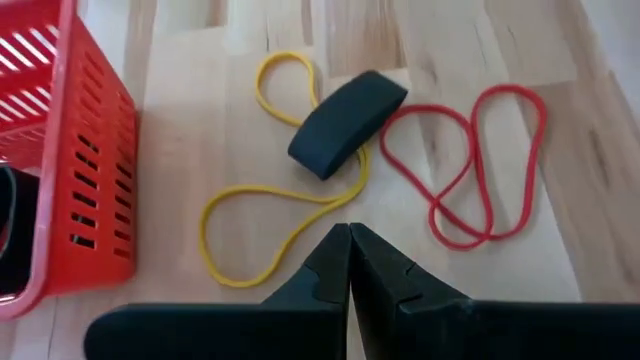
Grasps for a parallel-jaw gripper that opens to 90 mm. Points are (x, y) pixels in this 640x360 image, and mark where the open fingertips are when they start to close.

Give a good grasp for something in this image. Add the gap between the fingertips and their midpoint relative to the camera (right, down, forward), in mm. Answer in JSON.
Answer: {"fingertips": [[311, 101], [387, 159]], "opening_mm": 44, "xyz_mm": [11, -24, 142]}

